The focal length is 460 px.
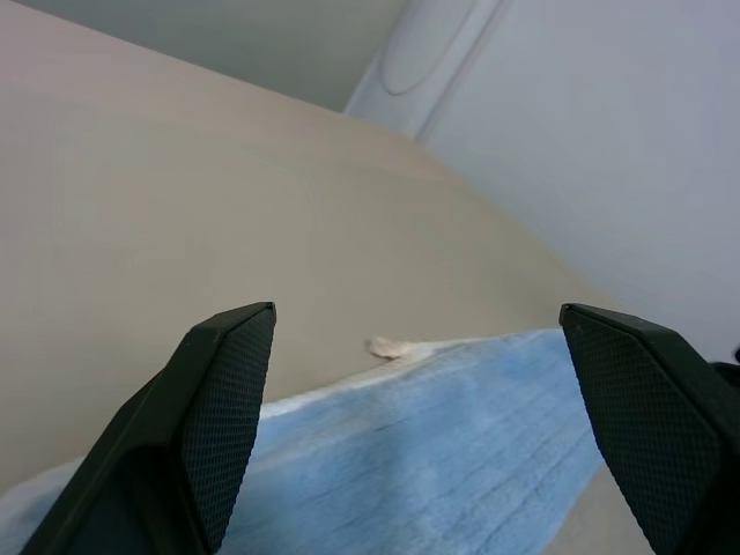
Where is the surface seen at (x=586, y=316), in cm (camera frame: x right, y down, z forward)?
(4.4, 0.8, 9.3)

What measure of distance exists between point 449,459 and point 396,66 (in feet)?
2.577

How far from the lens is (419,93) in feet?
2.694

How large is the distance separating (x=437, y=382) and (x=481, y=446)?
3.7 cm

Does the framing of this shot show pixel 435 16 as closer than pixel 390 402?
No

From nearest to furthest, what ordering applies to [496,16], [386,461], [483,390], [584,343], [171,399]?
[171,399]
[584,343]
[386,461]
[483,390]
[496,16]

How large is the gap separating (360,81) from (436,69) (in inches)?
5.82

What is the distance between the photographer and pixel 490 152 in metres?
0.794

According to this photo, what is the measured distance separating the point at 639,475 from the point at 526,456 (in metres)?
0.171

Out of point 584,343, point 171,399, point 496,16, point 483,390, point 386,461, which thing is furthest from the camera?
point 496,16

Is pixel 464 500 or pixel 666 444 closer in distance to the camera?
pixel 666 444

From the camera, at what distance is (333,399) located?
189mm

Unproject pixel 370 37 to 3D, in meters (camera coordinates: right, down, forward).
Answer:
(-0.001, -0.433, 0.817)

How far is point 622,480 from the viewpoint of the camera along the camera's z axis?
78 mm

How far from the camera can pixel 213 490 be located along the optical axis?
0.222 feet

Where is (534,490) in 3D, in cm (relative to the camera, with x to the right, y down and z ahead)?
(7.7, 10.1, 21.4)

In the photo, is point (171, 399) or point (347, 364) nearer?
point (171, 399)

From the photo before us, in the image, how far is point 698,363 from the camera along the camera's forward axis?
2.68 inches

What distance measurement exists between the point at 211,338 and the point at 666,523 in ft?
0.247

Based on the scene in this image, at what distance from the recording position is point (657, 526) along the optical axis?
0.225 ft

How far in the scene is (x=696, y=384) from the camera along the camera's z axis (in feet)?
0.209

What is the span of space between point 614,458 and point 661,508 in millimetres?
14

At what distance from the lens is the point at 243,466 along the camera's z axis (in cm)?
8.2
